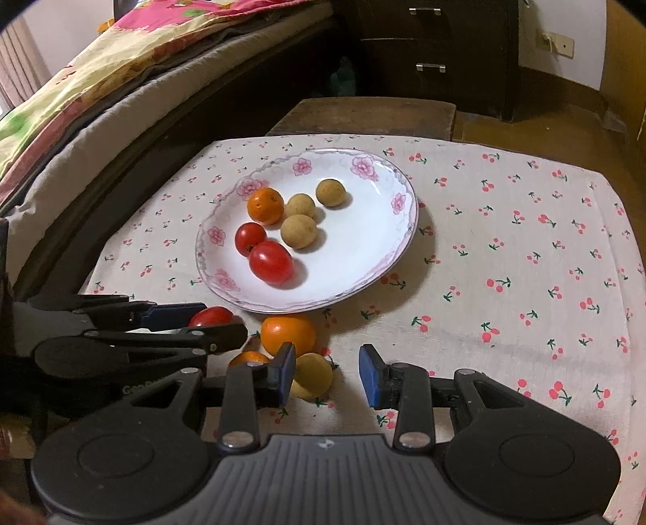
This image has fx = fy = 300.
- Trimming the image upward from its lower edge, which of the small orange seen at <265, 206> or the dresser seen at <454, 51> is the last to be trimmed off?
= the dresser
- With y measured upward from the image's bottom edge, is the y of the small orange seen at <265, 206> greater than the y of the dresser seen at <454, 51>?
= no
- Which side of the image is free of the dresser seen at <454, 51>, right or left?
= left
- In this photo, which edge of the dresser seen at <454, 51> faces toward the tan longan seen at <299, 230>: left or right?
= left
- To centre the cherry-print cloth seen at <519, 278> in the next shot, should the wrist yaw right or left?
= right
